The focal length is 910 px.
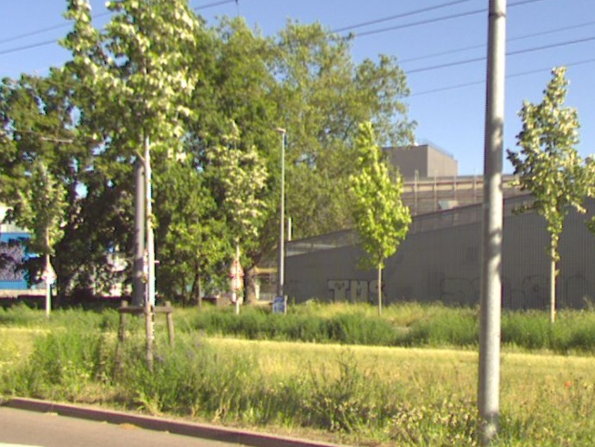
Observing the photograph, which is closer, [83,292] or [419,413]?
[419,413]

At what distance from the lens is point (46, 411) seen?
1002 cm

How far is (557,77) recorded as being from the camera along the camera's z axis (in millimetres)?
20230

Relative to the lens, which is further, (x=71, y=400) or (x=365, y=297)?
(x=365, y=297)

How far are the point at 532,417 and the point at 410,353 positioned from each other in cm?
885

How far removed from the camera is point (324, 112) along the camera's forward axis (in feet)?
216

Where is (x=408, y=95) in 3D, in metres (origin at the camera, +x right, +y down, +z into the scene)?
(8.03, -8.93, 65.79)

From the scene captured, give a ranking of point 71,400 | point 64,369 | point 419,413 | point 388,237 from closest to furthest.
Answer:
point 419,413 < point 71,400 < point 64,369 < point 388,237

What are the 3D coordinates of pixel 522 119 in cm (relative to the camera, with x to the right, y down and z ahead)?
(497, -223, 1999)

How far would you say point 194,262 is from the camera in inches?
2026

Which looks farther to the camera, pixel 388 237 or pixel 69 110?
pixel 69 110

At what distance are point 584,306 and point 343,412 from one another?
3421 cm

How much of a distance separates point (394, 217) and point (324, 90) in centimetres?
3214

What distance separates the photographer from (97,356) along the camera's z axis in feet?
39.5

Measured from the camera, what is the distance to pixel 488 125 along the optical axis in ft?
23.6

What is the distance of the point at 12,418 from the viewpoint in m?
9.91

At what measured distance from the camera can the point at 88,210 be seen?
63.6 m

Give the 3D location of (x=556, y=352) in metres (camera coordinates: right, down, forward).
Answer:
(4.99, 2.40, 17.20)

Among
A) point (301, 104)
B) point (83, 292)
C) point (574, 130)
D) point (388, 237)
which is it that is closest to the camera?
point (574, 130)

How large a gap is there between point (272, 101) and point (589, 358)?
45.3 meters

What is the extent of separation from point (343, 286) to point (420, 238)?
5.99m

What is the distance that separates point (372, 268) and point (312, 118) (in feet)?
71.7

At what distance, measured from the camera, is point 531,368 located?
45.8 feet
